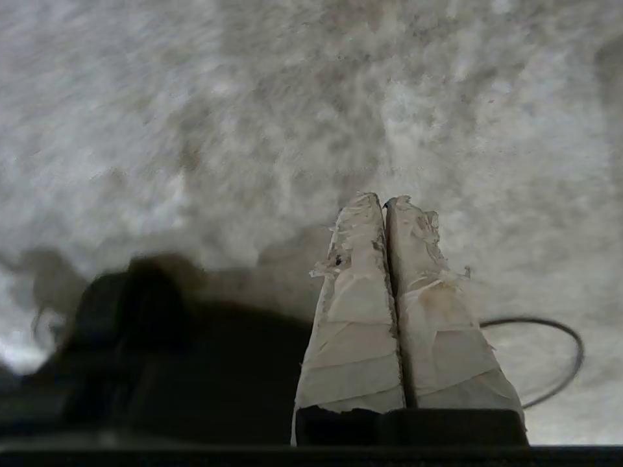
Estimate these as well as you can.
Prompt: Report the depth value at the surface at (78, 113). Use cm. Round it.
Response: 45cm

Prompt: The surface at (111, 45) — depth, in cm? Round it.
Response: 41cm

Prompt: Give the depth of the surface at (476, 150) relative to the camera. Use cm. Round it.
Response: 42cm

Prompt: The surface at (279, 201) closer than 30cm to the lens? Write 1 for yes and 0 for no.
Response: 0

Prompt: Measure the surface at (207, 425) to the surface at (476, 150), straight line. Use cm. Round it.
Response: 37cm

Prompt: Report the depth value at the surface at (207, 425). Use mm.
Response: 365mm

